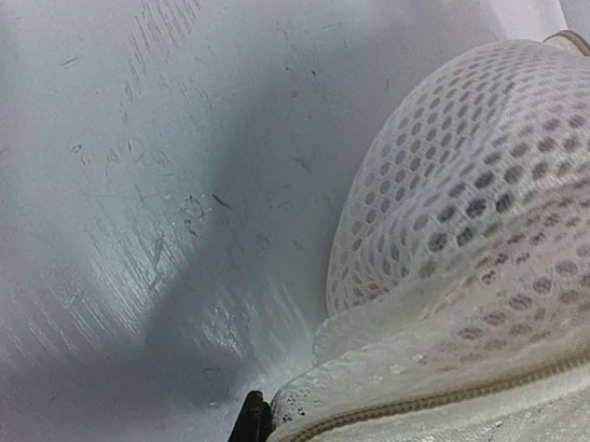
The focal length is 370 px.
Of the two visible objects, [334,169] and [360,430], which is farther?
[334,169]

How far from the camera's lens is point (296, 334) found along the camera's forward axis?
0.110 m

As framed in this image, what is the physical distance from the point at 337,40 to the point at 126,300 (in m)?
0.104

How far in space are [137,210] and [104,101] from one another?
2.7 cm

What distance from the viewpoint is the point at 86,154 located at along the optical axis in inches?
2.88

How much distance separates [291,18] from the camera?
0.343 feet

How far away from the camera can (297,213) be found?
0.354ft

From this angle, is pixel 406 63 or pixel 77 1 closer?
pixel 77 1

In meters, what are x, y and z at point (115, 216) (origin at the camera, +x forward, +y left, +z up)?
(0.078, 0.041, 0.001)

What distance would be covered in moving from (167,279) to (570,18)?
619mm

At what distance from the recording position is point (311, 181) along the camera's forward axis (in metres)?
0.111

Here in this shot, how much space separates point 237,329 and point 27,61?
0.286 ft

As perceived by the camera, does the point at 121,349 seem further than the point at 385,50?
No

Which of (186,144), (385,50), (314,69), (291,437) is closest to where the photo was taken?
(291,437)

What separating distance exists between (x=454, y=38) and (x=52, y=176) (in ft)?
0.615

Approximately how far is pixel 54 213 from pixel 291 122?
0.069 metres

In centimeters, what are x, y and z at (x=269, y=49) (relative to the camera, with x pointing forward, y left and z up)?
(10.0, 0.7, 5.0)

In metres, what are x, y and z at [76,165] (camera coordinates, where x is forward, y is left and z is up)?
(0.072, 0.049, 0.012)

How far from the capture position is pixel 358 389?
0.211 ft

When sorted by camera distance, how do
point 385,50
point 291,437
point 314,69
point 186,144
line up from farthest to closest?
point 385,50, point 314,69, point 186,144, point 291,437

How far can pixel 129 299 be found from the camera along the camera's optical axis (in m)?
0.080

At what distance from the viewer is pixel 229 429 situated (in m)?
0.097

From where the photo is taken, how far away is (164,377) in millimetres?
85
